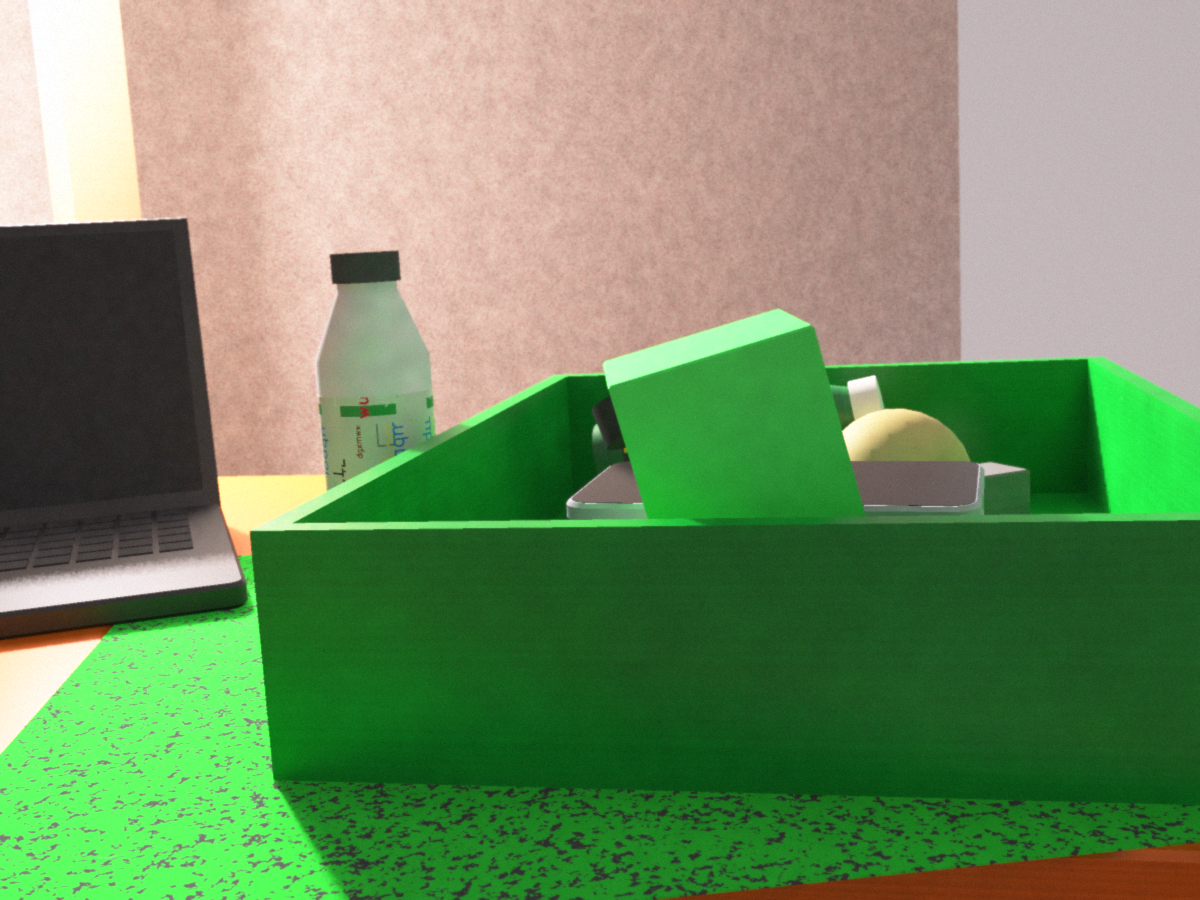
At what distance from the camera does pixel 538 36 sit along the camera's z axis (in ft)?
13.925

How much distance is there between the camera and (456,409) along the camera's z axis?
4.174 meters

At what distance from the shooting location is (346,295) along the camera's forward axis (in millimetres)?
572

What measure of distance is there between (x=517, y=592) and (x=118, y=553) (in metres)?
0.349

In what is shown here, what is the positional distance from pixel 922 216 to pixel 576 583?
215.22 inches

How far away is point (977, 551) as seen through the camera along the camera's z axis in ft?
1.119

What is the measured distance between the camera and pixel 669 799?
0.362 m

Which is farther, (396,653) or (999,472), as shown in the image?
(999,472)

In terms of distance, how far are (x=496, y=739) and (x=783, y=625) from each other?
8.8cm

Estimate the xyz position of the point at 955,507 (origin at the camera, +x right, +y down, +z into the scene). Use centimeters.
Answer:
(11.7, 1.9, 43.6)

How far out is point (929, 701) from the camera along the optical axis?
35.0 centimetres

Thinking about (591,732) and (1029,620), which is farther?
(591,732)

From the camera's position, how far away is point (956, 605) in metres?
0.344

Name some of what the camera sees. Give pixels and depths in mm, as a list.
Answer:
- cube (735, 424): 386 mm

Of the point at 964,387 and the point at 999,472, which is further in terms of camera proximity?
the point at 964,387

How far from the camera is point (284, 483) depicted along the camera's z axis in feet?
2.936

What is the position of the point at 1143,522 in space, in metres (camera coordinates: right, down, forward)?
(0.136, 0.018, 0.332)

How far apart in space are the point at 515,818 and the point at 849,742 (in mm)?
92
